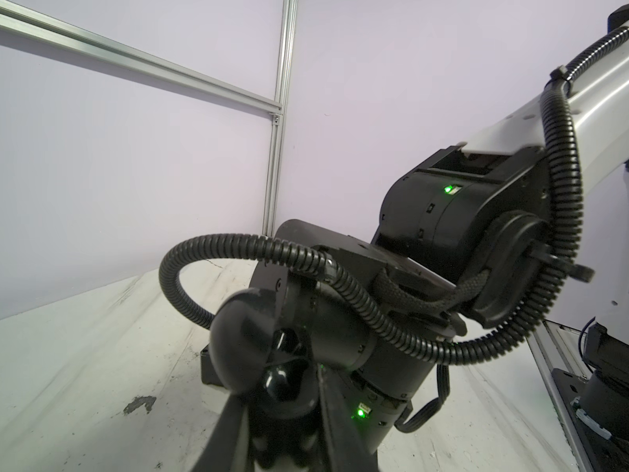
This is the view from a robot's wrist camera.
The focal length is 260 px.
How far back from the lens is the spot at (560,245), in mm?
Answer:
The spot at (560,245) sits about 135 millimetres away.
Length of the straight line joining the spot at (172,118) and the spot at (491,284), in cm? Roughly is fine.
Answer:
The distance is about 61 centimetres.
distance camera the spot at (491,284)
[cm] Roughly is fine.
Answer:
I'd estimate 14 centimetres.
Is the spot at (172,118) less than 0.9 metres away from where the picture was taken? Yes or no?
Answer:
yes
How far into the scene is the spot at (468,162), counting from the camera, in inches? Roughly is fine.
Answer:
Around 7 inches.
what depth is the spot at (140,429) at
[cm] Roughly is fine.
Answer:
Roughly 26 centimetres from the viewpoint.
